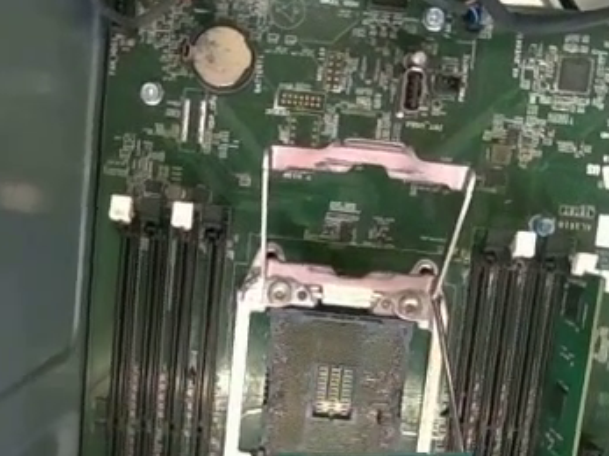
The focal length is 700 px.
Q1. the camera and the green motherboard located at (595,178) less than 0.1 m apart?
A1. no

Q2. Q: distance between the open socket located at (341,377) and the green motherboard located at (595,178)? (Unit: meters)
A2. 0.117 m

Q3. Depth estimate for the open socket located at (341,377), please. (Unit: meters)
A3. 0.250 m

Q4. Where along the depth axis is the point at (290,127), counting from the camera? (Unit: meters)
A4. 0.248 m

Q5. Tell me the distance between the point at (453,216) and the point at (536,218). (Unit: meters)
A5. 0.030 m

Q6. Say the depth of the point at (453,216). (Unit: meters)
A6. 0.249 m

Q7. Could you estimate how far the point at (541,379) is from the camera? (Unit: meters)
A7. 0.248 m

Q8. How far does the point at (537,34) lie from the point of view of this shot? (Unit: meters)
A8. 0.234 m

